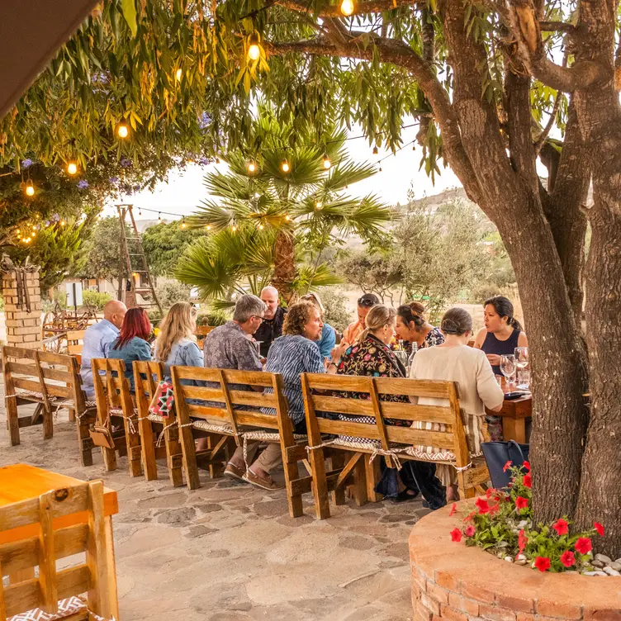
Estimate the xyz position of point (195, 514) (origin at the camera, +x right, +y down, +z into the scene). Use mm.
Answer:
(-719, 1270, 4496)

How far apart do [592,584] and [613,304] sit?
3.07 feet

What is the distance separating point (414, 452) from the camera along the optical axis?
3879 mm

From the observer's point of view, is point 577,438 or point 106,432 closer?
point 577,438

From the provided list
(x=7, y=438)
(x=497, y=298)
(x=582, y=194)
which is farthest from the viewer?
(x=7, y=438)

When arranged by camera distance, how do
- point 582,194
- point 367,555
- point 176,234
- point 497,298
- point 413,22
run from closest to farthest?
1. point 582,194
2. point 367,555
3. point 413,22
4. point 497,298
5. point 176,234

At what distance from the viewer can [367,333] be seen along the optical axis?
4480 millimetres

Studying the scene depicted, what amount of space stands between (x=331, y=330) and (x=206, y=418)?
6.29ft

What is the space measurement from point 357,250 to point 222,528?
12864 mm

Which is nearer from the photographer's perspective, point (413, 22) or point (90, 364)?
point (413, 22)

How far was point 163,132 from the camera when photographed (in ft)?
16.9

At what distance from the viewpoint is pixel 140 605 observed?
3.25m

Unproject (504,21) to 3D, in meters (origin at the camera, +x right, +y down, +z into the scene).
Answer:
(0.71, -1.06, 2.64)

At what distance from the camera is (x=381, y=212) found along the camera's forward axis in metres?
9.04

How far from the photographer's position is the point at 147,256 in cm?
3244

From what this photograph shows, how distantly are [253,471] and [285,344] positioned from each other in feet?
2.92

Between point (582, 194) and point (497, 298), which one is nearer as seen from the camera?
point (582, 194)

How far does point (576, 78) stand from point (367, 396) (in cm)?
233

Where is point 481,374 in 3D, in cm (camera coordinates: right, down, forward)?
(90, 34, 381)

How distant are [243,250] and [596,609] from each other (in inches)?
304

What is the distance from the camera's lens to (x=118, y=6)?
7.96 ft

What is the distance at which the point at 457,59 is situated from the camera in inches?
114

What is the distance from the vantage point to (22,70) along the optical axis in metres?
1.13
